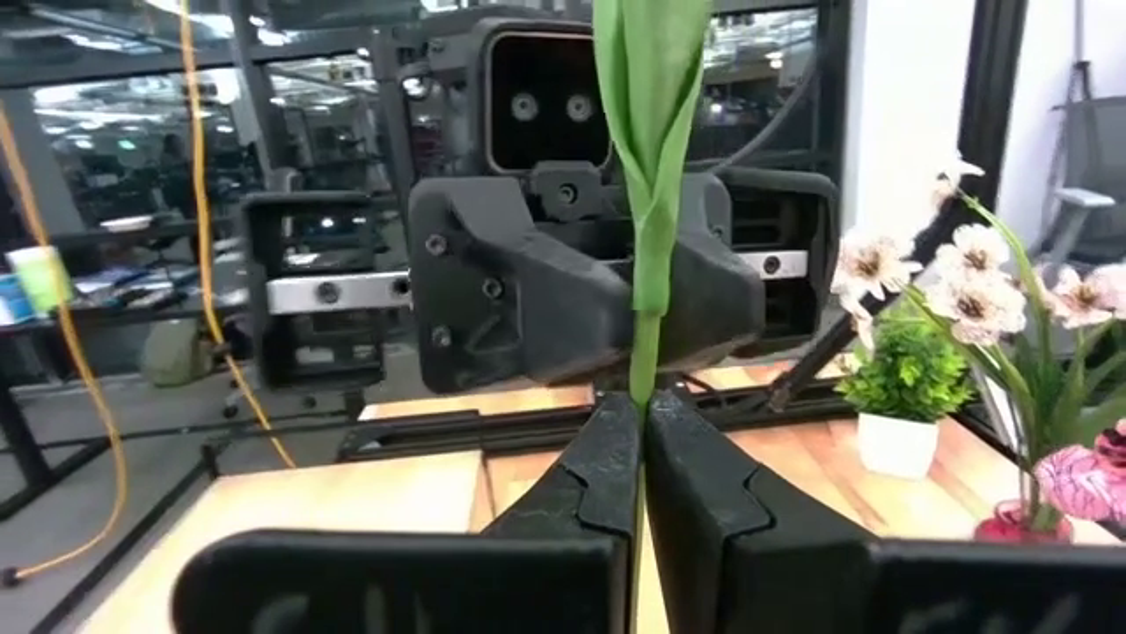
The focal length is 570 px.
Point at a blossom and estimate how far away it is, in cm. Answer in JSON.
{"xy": [975, 300], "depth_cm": 23.7}
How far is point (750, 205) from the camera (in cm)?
19.9
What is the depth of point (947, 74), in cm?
282.3
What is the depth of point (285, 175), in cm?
282.6
